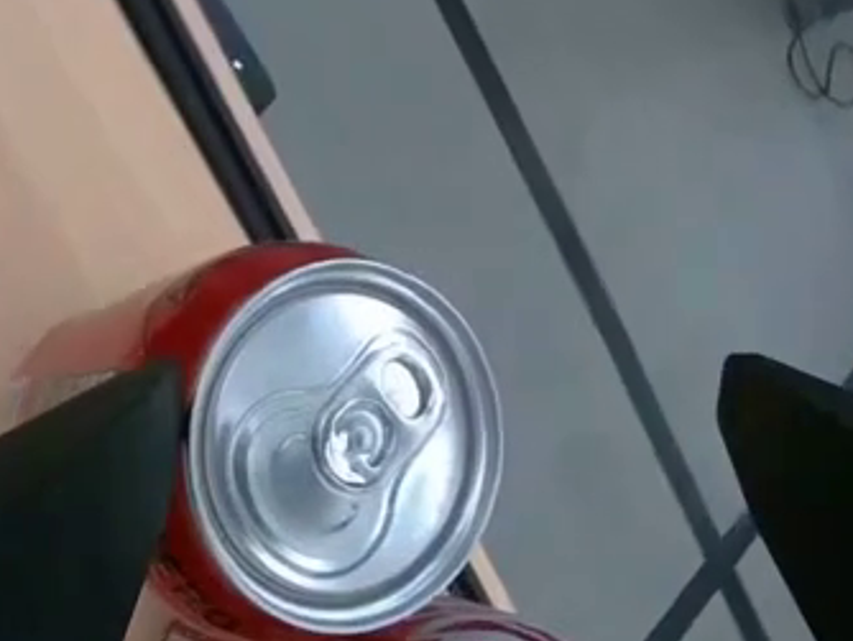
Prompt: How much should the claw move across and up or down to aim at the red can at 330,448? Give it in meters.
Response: left 0.018m; down 0.016m

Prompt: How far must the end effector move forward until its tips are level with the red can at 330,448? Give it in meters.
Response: 0.008m

